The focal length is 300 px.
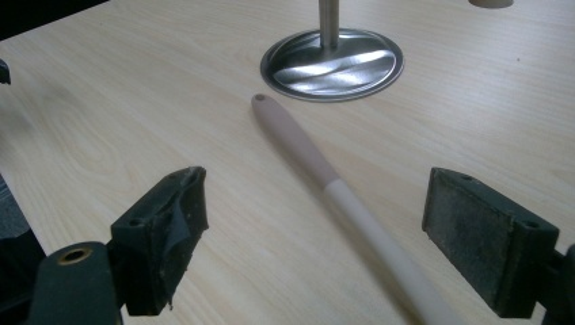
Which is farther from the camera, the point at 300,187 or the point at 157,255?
the point at 300,187

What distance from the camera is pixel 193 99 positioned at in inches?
11.47

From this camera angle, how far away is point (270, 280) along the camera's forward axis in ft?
0.544

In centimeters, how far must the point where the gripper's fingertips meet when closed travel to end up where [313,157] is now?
10.4

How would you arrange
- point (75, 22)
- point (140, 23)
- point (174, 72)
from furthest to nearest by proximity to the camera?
point (75, 22), point (140, 23), point (174, 72)

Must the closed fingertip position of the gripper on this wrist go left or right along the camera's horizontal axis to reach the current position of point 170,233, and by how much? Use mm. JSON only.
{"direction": "left", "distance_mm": 38}

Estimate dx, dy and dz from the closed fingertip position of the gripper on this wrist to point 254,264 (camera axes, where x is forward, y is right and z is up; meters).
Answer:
(0.061, -0.028, -0.054)

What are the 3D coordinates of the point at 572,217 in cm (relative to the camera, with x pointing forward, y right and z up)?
(17.1, 16.7, -3.2)

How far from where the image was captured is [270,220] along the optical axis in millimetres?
191

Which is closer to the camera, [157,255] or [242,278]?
[157,255]

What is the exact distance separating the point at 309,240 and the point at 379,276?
0.044 metres

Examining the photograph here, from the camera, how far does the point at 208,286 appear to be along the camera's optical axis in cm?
16.7

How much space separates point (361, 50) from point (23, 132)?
1.137ft

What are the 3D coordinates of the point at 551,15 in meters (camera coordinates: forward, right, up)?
(0.323, 0.291, 0.162)

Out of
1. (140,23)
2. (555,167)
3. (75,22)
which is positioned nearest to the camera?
(555,167)

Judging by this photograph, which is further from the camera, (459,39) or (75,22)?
(75,22)

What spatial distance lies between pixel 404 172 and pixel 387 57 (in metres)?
0.144

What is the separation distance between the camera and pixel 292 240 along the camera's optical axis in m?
0.181

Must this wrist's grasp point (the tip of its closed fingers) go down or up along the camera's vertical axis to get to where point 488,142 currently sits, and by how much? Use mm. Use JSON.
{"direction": "up", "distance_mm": 21}

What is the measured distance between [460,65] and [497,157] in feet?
0.390

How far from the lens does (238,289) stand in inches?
6.49

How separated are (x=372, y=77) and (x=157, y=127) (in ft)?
0.667

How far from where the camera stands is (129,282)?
0.066m

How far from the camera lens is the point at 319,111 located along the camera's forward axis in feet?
0.844

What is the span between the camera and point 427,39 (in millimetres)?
318

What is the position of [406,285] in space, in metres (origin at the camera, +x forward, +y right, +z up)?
(0.154, 0.063, -0.065)

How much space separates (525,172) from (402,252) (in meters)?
0.108
